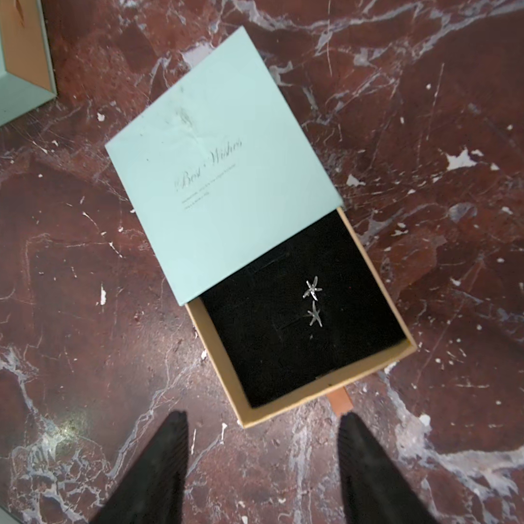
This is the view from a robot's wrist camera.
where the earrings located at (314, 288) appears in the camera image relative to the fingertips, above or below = Above
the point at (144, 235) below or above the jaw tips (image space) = Above
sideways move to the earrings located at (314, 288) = Right 2.5 centimetres
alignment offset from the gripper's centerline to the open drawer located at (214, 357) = Left 2.4 centimetres / down 3.2 centimetres
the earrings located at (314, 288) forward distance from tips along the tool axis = 6.8 centimetres
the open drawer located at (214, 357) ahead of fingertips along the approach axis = 5.7 centimetres
